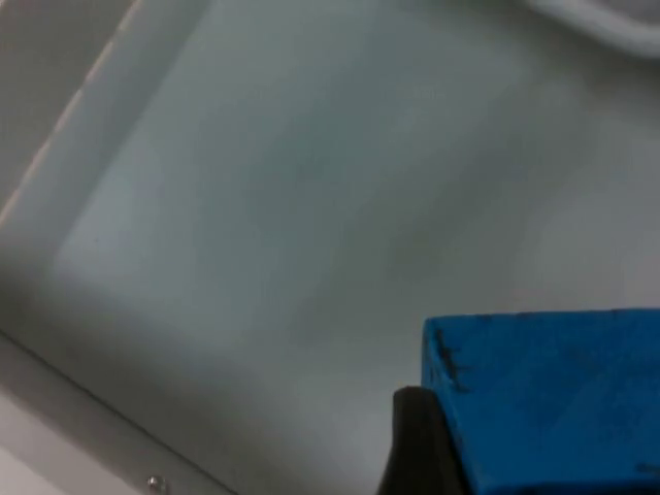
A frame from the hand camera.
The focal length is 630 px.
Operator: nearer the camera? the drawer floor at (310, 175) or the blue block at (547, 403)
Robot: blue block
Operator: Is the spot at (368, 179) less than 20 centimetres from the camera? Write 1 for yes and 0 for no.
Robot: 0
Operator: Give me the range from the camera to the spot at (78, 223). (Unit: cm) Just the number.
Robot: 27.3
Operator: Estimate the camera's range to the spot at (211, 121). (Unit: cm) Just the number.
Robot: 27.5
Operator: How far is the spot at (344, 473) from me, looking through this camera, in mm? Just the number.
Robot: 243
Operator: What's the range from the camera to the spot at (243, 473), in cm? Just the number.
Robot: 24.2
